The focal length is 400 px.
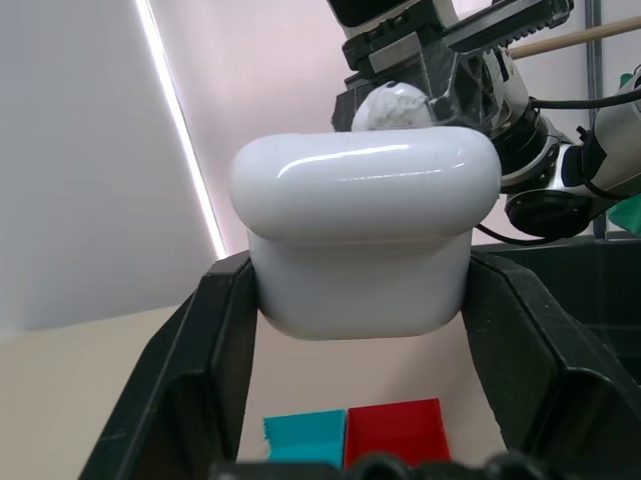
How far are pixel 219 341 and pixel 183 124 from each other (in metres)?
1.025

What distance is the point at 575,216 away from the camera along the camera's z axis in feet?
0.991

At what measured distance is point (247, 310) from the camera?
0.085m

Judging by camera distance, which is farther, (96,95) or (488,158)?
(96,95)

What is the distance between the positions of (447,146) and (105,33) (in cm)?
103.5

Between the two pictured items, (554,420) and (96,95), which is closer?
(554,420)

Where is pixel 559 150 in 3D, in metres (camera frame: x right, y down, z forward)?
(0.181, -0.070, 0.296)

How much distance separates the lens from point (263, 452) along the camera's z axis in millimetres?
326

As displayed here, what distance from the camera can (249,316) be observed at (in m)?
0.087

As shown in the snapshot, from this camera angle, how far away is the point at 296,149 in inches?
2.89

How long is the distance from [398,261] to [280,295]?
27 mm

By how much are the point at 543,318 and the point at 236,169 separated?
60 millimetres

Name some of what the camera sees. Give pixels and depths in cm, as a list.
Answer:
- white case (367,235): 7.5 cm

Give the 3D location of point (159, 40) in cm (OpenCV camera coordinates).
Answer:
(-38.2, -48.3, 93.4)

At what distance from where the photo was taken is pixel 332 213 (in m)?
0.073

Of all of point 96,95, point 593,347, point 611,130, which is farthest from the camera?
point 96,95

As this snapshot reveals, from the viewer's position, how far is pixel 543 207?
1.004 ft

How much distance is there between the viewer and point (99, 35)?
859mm
